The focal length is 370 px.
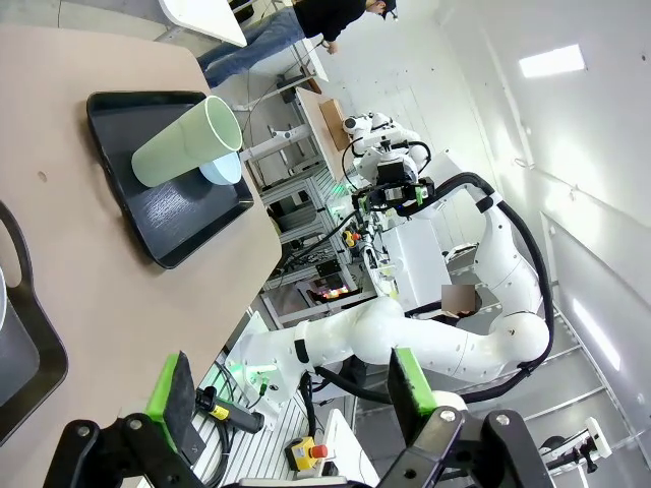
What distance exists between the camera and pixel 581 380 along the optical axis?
9.057 feet

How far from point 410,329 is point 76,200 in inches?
26.47

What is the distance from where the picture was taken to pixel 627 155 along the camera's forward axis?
1.801 metres

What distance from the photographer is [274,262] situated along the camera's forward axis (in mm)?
899

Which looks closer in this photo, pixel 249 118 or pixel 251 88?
pixel 249 118

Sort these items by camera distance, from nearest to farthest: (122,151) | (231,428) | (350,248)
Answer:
(122,151), (231,428), (350,248)

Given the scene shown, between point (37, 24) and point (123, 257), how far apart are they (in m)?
1.773

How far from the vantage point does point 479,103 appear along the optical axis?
4300 millimetres

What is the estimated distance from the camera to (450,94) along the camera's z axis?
174.73 inches

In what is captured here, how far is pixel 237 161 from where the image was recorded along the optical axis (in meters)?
0.738

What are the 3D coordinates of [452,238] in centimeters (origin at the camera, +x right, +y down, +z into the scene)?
(174.7, -17.7, 460.0)

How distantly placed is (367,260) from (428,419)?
2.291 metres

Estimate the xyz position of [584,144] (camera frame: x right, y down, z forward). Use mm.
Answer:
(2126, -856, 2322)

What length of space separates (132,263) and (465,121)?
4965mm

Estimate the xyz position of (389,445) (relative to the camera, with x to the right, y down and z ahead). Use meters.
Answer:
(0.691, 1.886, 3.212)

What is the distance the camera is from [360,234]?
252.7cm

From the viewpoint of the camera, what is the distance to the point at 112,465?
8.4 cm

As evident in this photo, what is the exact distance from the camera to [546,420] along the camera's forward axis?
105.28 inches

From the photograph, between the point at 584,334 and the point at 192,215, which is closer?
the point at 192,215

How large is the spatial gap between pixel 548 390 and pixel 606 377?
24.70 inches

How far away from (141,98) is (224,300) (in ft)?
1.280

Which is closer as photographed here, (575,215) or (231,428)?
(231,428)

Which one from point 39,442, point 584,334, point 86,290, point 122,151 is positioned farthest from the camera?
point 584,334
